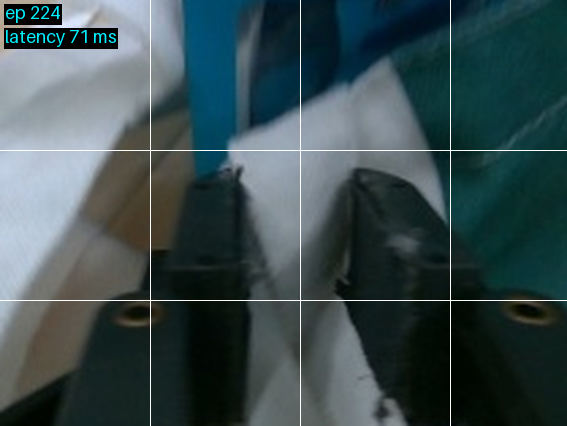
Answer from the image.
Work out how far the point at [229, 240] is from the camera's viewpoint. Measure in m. 0.08 meters
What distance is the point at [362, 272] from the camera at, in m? 0.10 meters
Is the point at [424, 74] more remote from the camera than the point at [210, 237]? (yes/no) yes
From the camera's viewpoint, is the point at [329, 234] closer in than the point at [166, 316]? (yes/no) no
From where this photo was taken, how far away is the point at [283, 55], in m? 0.14 meters
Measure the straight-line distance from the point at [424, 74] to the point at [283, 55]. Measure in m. 0.03 meters
